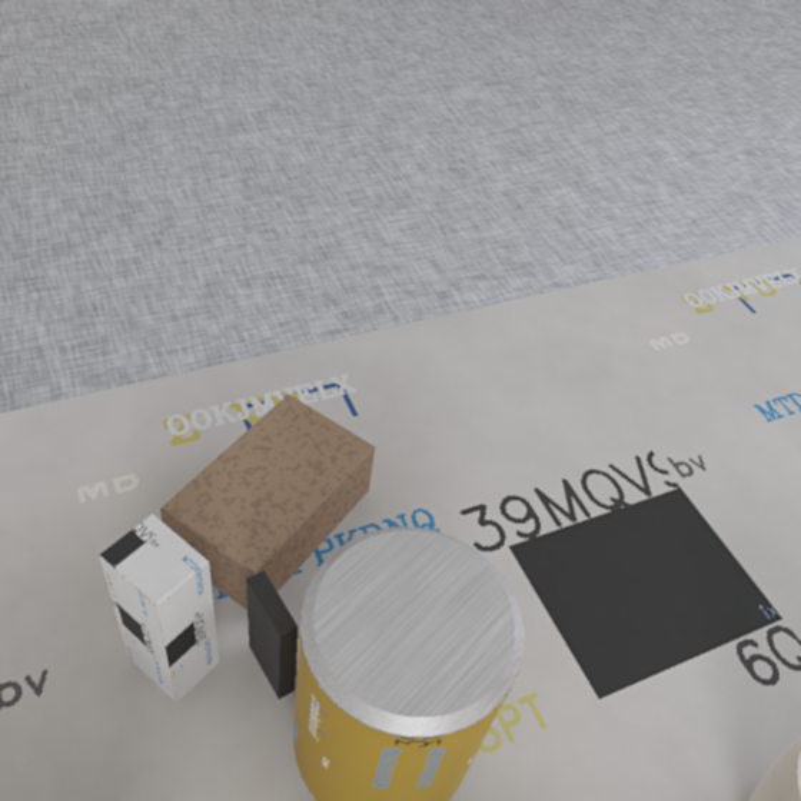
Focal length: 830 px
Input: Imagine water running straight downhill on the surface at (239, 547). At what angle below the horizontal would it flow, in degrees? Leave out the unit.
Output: 0
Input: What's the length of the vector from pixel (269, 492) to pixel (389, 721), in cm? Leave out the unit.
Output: 15
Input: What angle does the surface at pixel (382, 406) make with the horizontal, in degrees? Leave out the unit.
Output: 0
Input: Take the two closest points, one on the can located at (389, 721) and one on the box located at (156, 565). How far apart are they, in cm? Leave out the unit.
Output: 4
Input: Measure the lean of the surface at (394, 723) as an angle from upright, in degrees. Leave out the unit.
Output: 46
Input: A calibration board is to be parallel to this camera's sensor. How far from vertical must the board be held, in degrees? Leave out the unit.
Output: 48
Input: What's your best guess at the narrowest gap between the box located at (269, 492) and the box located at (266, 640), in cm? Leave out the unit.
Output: 1
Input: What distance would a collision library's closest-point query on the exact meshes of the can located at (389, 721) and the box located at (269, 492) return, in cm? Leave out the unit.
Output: 4
